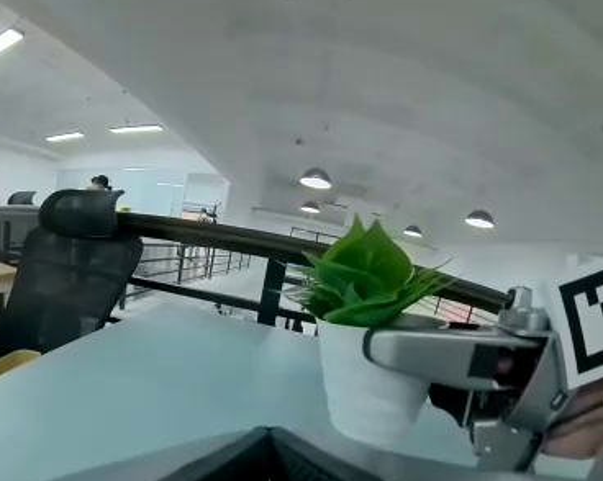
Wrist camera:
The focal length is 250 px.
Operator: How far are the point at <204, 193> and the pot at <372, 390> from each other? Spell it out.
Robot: Nineteen feet.
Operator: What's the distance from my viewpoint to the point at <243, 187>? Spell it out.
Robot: Nineteen feet.
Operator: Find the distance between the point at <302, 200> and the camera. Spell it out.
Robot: Twenty-four feet.
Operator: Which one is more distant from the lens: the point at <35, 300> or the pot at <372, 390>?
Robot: The point at <35, 300>.
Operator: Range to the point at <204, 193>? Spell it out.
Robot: Eighteen feet.
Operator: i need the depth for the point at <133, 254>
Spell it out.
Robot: Two feet.
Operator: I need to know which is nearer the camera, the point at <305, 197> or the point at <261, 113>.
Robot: The point at <261, 113>.
